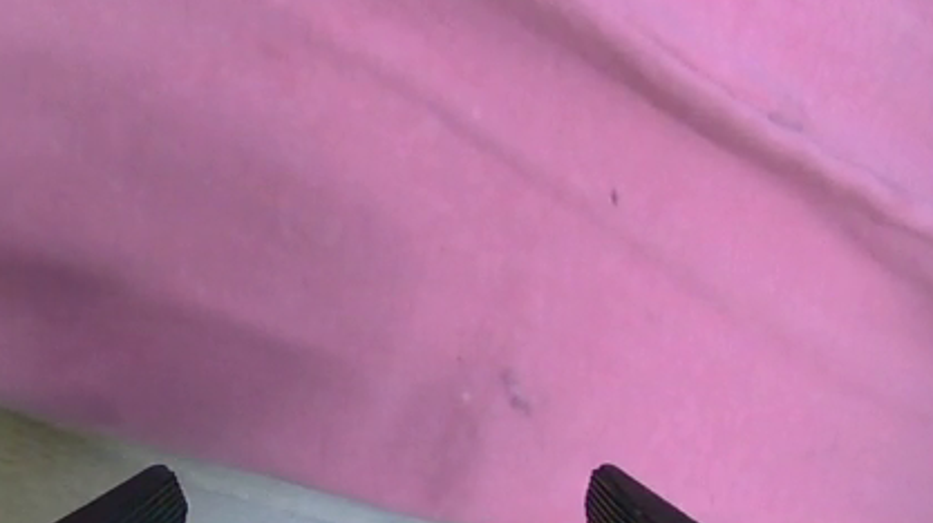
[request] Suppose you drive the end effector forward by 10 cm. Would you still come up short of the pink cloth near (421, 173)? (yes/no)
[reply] no
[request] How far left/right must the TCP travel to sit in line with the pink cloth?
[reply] right 0.7 cm
